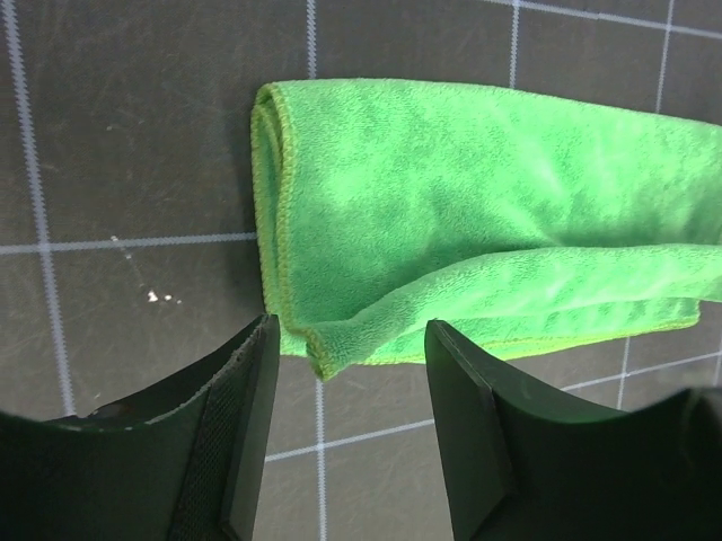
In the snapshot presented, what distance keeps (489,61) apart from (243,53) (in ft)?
0.386

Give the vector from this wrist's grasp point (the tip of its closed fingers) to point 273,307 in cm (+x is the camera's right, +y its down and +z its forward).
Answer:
(-3.4, -0.4, 4.0)

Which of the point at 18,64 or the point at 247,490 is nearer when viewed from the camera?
the point at 247,490

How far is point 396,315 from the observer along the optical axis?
0.168 meters

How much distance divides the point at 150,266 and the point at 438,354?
12.1 cm

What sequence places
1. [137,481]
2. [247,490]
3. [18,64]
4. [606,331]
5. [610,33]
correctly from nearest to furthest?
[137,481] < [247,490] < [18,64] < [610,33] < [606,331]

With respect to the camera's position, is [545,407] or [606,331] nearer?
[545,407]

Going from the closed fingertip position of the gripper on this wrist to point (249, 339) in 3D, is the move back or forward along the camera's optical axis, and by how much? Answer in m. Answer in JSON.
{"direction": "back", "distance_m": 0.030}

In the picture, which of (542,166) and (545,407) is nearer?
(545,407)

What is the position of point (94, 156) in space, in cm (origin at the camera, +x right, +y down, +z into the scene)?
(-9.9, -4.3, 16.3)

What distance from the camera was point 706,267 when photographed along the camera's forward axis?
0.240 meters

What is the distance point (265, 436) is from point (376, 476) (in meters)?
0.133

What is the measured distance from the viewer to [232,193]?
18.4cm

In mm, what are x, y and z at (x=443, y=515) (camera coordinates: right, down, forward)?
(50, 147, 266)

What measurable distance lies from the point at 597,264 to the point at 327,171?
13.5 centimetres

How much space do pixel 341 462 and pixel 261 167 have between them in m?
0.152

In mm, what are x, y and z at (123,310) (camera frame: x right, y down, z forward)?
(-96, 15, 177)

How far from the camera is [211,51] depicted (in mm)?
170

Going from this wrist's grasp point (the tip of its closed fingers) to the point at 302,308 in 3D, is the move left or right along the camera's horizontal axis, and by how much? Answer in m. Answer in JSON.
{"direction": "left", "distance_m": 0.021}

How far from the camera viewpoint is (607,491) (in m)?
0.049

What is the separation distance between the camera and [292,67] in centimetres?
18.2

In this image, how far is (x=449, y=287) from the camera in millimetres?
179

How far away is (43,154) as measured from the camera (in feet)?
0.515

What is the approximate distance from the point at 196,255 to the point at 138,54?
7.8 cm

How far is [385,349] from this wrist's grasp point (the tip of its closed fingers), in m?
0.059

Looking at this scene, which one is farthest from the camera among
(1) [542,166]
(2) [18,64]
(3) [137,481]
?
(1) [542,166]

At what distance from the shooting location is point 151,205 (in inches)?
6.82
